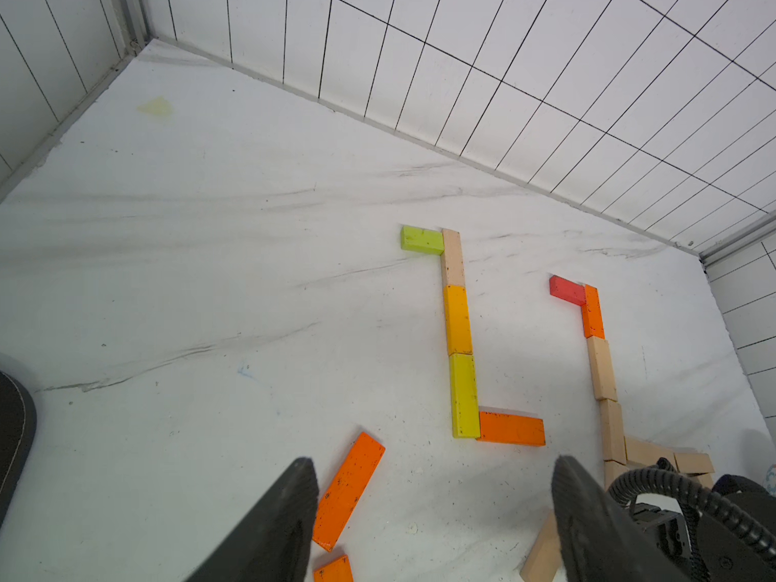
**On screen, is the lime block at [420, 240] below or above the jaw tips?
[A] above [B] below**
A

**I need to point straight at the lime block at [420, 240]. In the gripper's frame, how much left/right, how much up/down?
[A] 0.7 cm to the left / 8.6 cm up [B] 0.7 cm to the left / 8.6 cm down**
B

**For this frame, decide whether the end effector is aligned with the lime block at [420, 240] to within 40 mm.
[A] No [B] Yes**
A

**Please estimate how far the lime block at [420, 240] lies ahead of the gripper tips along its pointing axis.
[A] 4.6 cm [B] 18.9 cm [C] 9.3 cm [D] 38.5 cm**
D

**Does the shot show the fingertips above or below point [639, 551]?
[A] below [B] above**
B

